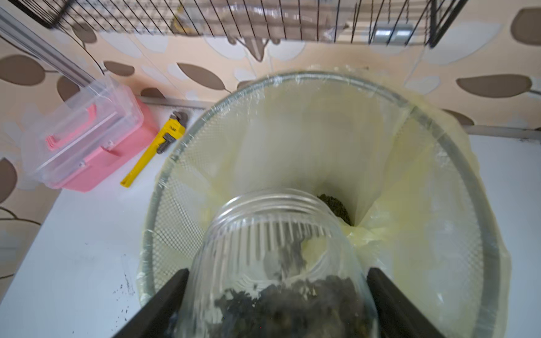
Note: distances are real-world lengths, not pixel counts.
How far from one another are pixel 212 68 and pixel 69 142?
361 millimetres

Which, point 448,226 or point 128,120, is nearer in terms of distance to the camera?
point 448,226

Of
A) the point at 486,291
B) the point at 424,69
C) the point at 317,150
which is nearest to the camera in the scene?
the point at 486,291

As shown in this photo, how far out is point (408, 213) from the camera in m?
0.177

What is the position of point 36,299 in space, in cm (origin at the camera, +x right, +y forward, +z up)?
(-55.5, 51.3, -28.9)

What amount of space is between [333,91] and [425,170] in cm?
10.6

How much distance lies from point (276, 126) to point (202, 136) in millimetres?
90

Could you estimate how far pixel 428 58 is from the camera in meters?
0.329

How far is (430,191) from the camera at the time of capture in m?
0.161

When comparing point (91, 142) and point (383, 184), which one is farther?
point (91, 142)

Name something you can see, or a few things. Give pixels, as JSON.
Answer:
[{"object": "open jar", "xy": [273, 227]}]

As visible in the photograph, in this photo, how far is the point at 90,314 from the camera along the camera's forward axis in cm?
47.2

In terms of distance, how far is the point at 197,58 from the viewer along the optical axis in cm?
46.7

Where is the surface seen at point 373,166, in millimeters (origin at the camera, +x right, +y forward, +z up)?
(117, 230, 3)

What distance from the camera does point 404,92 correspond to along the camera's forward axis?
0.173m

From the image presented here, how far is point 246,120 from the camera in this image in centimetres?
23.9

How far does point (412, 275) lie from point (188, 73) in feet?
1.859

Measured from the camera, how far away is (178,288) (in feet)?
0.277
